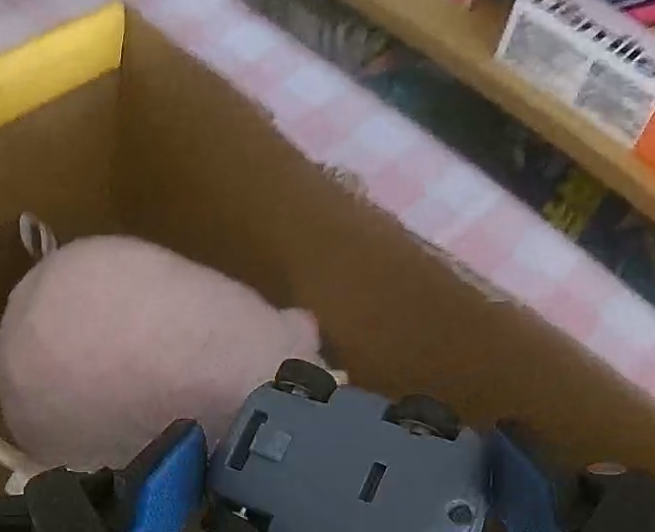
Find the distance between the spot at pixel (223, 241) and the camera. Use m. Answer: 0.244m
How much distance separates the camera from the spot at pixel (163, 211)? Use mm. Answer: 263mm
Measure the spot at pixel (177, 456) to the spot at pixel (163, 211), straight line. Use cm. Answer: 15.0cm
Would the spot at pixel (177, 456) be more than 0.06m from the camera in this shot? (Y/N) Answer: Y
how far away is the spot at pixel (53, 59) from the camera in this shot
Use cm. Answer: 21.0cm
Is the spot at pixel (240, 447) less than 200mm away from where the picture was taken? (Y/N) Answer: Y
